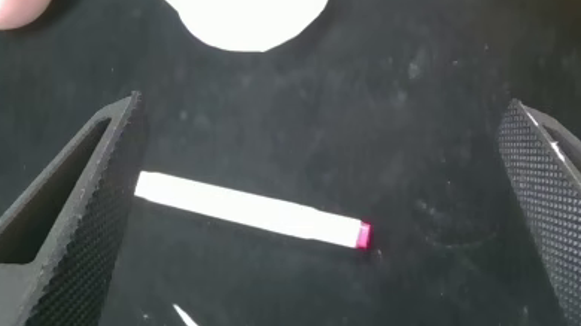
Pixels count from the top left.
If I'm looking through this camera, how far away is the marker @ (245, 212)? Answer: Depth: 10.1 in.
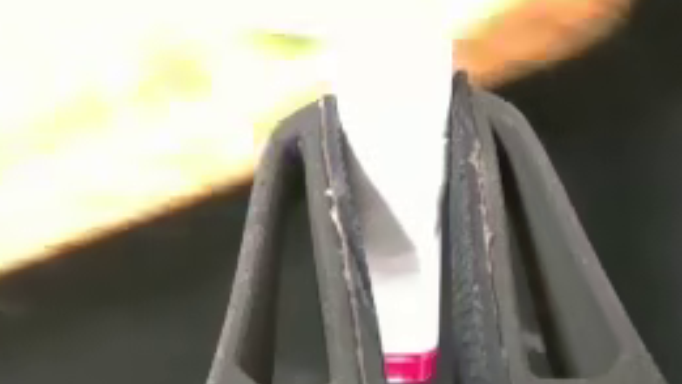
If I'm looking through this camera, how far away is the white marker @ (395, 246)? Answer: Depth: 5.0 in.
